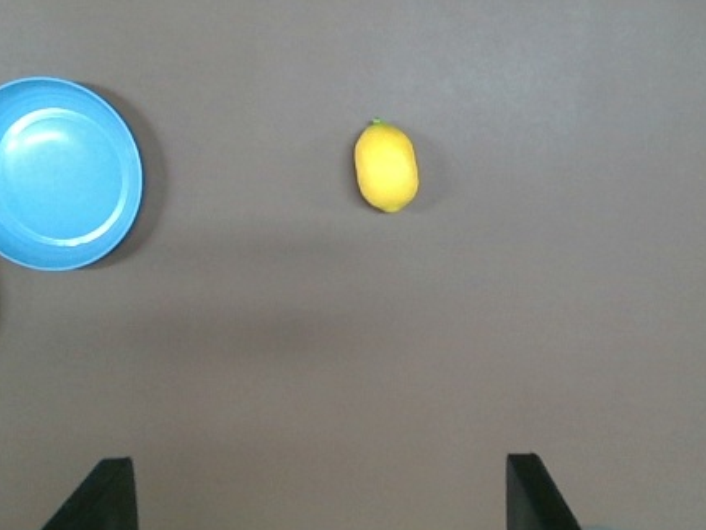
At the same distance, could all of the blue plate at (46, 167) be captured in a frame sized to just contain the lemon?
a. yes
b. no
b. no
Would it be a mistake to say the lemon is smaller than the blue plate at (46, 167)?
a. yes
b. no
b. no
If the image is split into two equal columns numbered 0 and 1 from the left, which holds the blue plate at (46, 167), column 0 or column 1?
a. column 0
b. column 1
a. column 0
